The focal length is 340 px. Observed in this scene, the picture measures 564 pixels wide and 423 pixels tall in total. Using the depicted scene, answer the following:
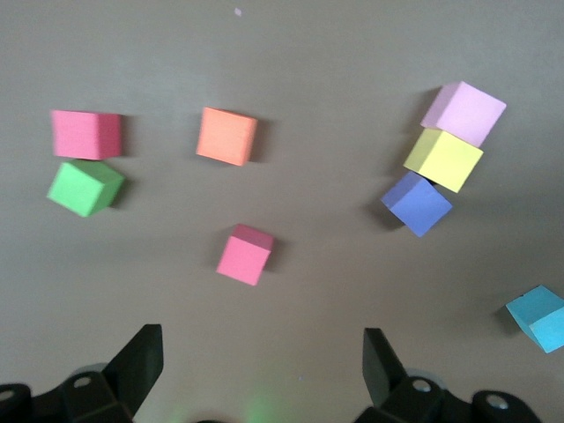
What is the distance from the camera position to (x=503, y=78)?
45.7 cm

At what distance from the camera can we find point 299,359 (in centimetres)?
59.7

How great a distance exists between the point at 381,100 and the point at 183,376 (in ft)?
1.887

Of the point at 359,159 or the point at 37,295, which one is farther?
the point at 37,295

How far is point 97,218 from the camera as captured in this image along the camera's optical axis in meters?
0.544

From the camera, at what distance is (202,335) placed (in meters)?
0.594

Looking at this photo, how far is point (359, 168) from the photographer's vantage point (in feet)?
1.641

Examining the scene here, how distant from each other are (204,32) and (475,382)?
27.84 inches

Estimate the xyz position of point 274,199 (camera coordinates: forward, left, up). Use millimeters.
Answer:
(519, 16, 24)

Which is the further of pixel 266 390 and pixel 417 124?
pixel 266 390

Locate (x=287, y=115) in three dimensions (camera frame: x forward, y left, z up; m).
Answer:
(0.484, -0.004, 0.141)

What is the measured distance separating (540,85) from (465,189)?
0.165 m

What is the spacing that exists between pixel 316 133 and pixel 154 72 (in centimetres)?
24.4

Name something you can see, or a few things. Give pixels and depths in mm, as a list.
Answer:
- rose-red block (245,255): 482 mm

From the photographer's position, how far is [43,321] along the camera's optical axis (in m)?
0.606

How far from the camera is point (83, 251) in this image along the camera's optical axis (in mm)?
563

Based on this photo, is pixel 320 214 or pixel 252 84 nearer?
pixel 252 84

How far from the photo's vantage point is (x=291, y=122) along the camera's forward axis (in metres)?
0.486
